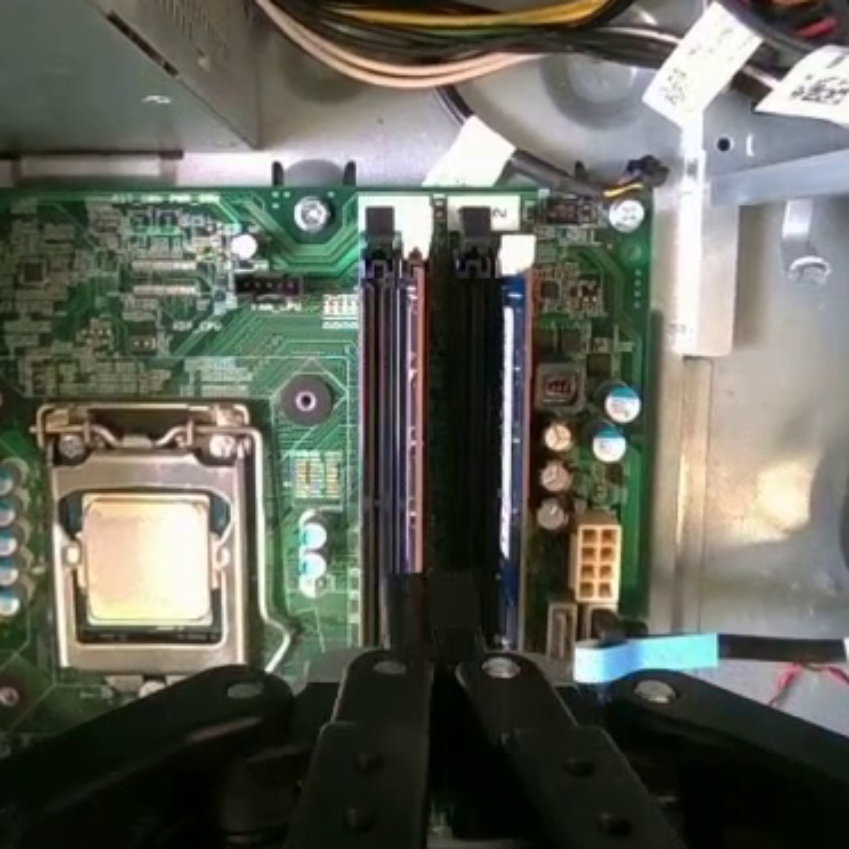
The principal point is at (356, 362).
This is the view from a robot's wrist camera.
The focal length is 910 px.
Prompt: Could you estimate the x, y, z coordinates of the CPU socket relative to the camera? I'd like them in m, and the axes are x right, y down, z forward.
Response: (-0.047, 0.029, 0.212)

